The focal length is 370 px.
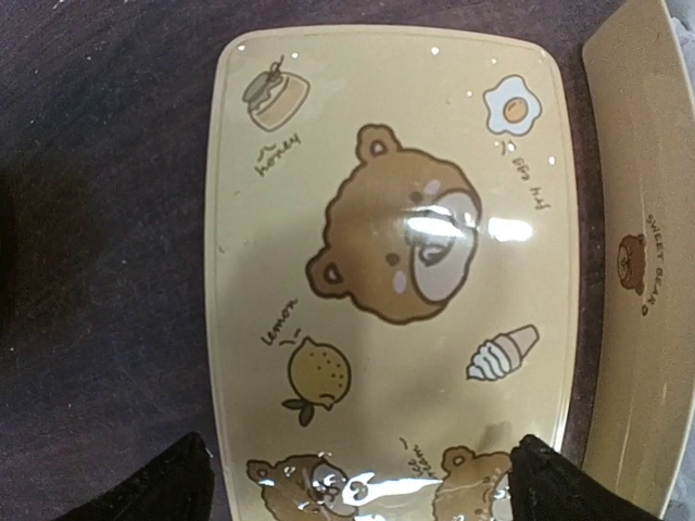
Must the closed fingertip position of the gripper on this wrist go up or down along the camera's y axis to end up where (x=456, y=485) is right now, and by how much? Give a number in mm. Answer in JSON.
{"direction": "down", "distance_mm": 17}

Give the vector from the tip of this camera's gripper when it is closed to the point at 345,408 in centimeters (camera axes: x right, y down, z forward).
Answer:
(-0.5, -1.2, 1.1)

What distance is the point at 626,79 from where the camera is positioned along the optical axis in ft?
0.284

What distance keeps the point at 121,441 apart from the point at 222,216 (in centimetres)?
10.7

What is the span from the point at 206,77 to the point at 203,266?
0.230 ft

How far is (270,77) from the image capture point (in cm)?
10.1

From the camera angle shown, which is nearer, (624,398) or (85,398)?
(624,398)

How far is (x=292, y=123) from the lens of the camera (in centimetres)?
10.2

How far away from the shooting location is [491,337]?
0.336 feet

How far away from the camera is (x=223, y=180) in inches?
4.06

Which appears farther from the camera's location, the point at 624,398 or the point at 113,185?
the point at 113,185

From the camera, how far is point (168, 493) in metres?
0.069

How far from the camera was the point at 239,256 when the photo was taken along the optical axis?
0.340 ft

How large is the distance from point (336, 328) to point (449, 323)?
0.107 feet

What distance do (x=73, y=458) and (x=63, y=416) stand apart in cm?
2.3

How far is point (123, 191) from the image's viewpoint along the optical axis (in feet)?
0.382

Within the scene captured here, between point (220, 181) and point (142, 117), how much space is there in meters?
0.053

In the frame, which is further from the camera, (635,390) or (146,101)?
(146,101)

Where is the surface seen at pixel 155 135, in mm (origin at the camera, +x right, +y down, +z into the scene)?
(-75, -51, 116)

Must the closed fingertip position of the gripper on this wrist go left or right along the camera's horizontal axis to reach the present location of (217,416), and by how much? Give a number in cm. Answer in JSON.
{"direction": "left", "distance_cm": 4.6}

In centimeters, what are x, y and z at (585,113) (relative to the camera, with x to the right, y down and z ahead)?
(8.7, -6.0, 11.2)

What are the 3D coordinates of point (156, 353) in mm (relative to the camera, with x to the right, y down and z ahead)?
(-74, 30, 118)

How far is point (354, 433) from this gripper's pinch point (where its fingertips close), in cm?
1.2

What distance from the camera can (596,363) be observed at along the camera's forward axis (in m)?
0.115

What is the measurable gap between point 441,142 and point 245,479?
124 mm
